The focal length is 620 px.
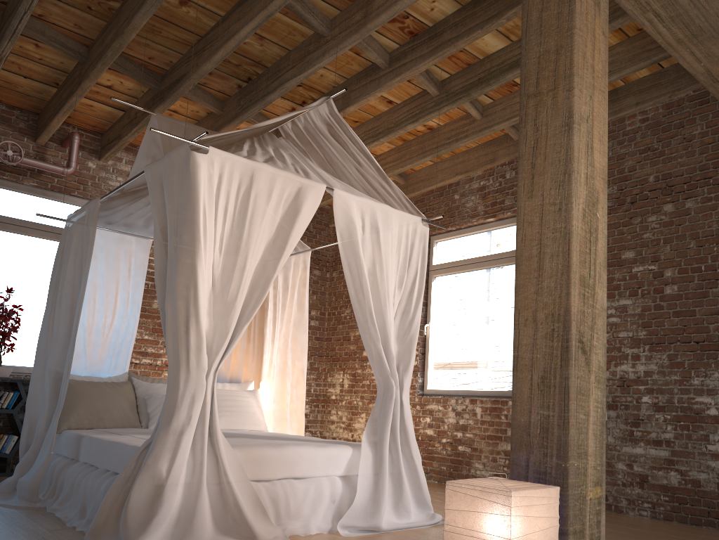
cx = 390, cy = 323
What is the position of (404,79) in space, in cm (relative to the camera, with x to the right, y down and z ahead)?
(10, -189, 479)

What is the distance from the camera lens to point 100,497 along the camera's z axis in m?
3.45

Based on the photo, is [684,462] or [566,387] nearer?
[566,387]

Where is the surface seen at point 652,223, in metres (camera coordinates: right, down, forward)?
(2.13, -0.81, 5.03)

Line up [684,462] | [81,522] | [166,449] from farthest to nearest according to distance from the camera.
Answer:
[684,462] → [81,522] → [166,449]

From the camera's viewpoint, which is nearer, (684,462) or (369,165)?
(369,165)

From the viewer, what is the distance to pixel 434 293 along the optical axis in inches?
271

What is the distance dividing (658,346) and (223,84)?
425 cm

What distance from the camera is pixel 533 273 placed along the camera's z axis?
2651 mm

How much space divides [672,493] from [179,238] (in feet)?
12.9

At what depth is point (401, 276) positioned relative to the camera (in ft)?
14.0

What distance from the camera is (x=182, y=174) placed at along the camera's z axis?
131 inches

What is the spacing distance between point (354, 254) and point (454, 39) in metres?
1.76

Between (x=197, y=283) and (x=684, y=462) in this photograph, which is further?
(x=684, y=462)

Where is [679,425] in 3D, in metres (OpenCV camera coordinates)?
(2.19, 0.77, 4.68)

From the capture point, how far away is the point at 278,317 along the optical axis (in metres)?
5.88

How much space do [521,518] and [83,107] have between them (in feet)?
18.5

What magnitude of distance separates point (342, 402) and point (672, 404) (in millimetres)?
4049

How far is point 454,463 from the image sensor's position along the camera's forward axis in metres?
6.24

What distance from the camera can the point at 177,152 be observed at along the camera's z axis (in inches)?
132

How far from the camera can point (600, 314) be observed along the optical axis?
265 centimetres

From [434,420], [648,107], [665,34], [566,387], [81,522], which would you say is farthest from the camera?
[434,420]

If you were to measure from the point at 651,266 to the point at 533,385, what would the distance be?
9.63 feet
